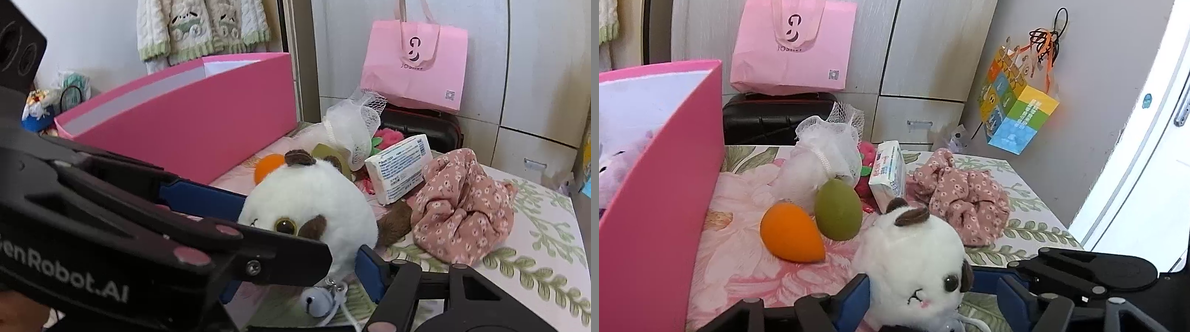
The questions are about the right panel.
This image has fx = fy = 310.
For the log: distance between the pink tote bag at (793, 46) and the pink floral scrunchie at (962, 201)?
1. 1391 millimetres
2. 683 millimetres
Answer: 2.
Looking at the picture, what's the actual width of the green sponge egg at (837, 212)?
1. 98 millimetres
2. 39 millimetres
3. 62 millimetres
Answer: 2.
